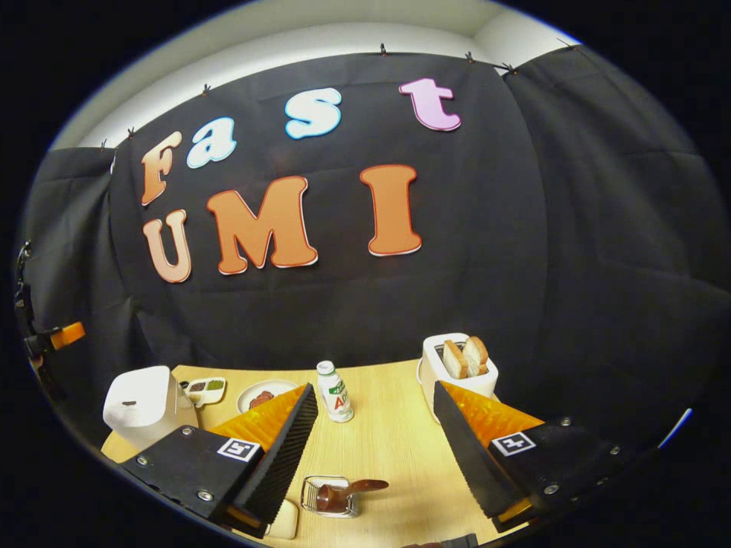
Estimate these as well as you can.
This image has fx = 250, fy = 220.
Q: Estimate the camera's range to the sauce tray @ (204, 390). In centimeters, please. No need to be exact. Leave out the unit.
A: 60
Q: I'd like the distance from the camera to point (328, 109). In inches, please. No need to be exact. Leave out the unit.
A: 24
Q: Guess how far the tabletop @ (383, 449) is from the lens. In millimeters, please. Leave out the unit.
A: 383
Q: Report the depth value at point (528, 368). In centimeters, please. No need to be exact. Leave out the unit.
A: 75
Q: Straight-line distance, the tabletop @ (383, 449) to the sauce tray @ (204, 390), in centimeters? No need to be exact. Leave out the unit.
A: 63
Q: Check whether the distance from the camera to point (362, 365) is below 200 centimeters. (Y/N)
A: Y.
